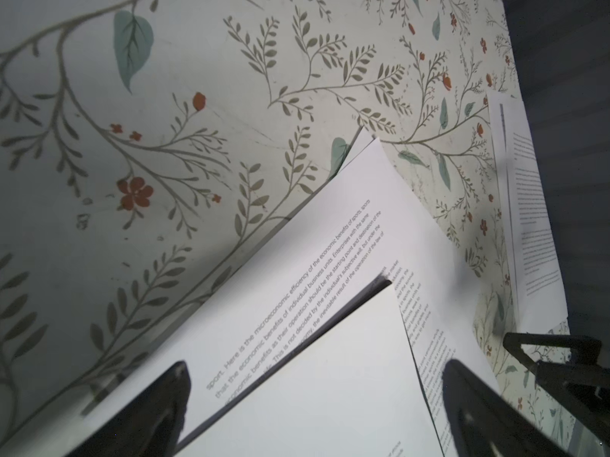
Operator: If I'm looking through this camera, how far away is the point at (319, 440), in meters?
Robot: 0.147 meters
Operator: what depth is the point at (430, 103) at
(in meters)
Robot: 0.235 meters
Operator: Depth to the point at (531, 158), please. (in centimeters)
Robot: 37.0 centimeters
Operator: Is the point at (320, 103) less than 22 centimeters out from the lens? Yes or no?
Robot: yes
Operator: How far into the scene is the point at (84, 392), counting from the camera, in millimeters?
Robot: 99 millimeters
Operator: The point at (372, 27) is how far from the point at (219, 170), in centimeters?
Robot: 16.8 centimeters
